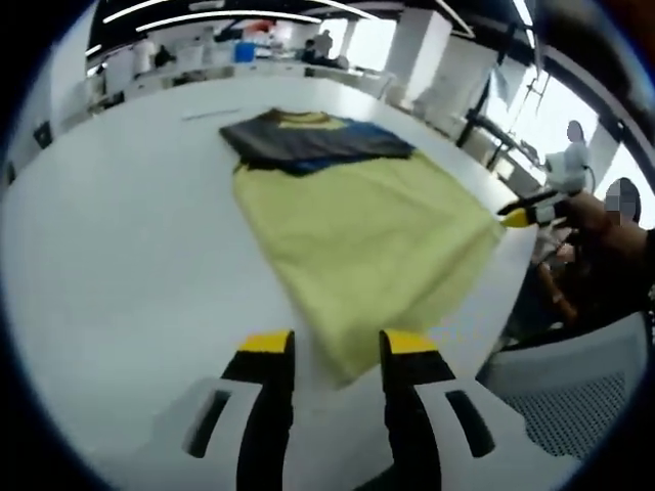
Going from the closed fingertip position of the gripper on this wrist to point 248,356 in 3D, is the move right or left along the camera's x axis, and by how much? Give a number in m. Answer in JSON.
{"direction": "left", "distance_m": 0.036}

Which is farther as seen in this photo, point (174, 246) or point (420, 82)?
point (420, 82)

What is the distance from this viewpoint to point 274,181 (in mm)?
215

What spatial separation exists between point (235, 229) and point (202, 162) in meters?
0.132

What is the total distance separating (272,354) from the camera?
0.084 meters

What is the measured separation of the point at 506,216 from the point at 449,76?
4.884 meters

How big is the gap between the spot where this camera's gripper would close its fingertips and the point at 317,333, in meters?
0.011

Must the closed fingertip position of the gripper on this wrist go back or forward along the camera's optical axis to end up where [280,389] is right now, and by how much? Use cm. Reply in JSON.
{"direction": "back", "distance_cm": 5.5}

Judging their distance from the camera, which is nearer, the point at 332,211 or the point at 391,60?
the point at 332,211

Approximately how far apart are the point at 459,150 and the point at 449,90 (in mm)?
4437

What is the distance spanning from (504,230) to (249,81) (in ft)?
3.085

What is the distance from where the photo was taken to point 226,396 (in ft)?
0.174

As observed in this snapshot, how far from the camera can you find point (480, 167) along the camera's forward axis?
0.511 m

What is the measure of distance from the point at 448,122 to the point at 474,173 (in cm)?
446.3

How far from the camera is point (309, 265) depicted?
0.521ft

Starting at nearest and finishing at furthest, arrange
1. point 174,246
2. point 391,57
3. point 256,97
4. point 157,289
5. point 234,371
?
point 234,371 < point 157,289 < point 174,246 < point 256,97 < point 391,57

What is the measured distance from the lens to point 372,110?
56.7cm

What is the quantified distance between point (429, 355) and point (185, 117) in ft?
1.718

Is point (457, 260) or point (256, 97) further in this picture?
point (256, 97)

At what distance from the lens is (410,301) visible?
6.16 inches

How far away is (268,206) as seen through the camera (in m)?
0.190

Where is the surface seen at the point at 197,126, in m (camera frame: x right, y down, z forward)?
(-0.249, -0.207, 0.292)

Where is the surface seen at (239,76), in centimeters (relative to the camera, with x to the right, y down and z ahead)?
(-92.9, -160.3, 150.5)

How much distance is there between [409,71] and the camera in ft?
9.722

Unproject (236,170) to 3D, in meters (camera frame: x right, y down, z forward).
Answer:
(-0.109, -0.079, 0.215)

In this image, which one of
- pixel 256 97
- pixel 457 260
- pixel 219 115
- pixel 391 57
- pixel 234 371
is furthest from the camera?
pixel 391 57

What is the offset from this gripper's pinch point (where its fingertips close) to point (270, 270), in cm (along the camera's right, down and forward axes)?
(-4.4, -2.9, 2.6)
